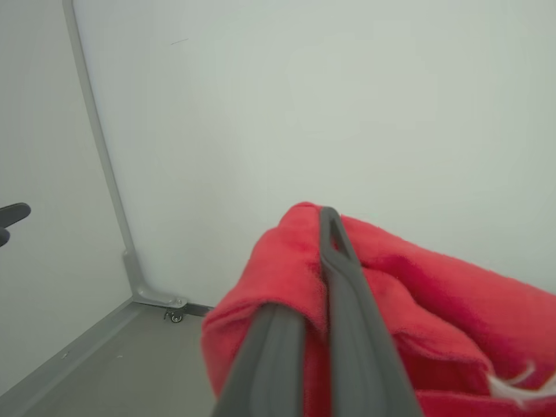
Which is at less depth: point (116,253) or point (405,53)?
Point (405,53)
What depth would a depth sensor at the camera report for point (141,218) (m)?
1.036 metres
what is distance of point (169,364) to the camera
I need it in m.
0.859 metres
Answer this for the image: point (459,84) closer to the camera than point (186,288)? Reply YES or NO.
YES
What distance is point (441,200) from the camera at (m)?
0.607 metres
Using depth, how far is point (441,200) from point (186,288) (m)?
0.872 metres
